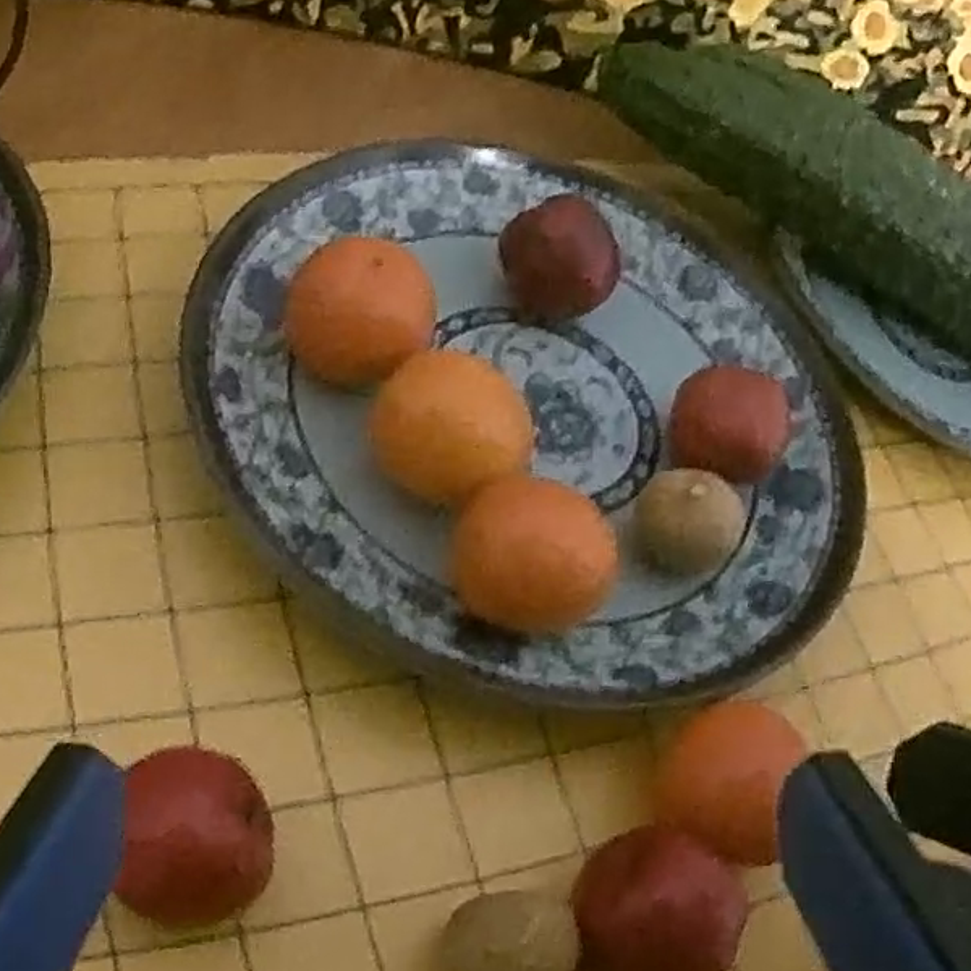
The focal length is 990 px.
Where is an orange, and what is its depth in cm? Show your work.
Location: (447, 423)
Opposite edges: (377, 460), (515, 388)
Span in the image = √((515 − 377)² + (460 − 388)²) = 156 px
Real span ≈ 3.3 cm
Depth = focal length × real span / span in the image = 990 × 3.3 / 156 = 20.9 cm
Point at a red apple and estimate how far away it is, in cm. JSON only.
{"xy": [195, 861], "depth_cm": 14.6}
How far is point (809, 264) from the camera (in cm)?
31.6
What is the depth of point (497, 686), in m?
0.18
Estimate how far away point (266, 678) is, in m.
0.19
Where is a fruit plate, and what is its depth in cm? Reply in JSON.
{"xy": [285, 445], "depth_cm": 21.8}
